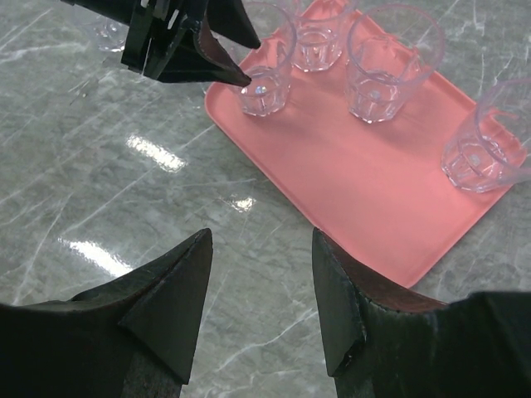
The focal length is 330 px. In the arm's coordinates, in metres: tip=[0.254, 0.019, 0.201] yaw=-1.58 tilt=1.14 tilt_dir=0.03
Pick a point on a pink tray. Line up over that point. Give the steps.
Pink tray: pixel (369, 184)
Spot straight below the gripper: (282, 264)
Gap right in the image ≈ 0.092 m
Gap up in the image ≈ 0.083 m
Image right, in the arm's axes = (cos(yaw), sin(yaw)) = (cos(-1.58), sin(-1.58)) = (-0.009, -1.000)
Image up, in the arm's axes = (-sin(yaw), cos(yaw)) = (1.000, -0.009)
Move = gap right × image right + gap up × image up = 0.092 × (-0.009, -1.000) + 0.083 × (1.000, -0.009) = (0.082, -0.093) m
Goal = tip + move = (0.254, 0.019) + (0.082, -0.093) = (0.336, -0.074) m
Length of the move = √(0.082² + (-0.093)²) = 0.124 m
Lined up before the move (within 0.02 m)? 0.124 ≥ 0.02, so no
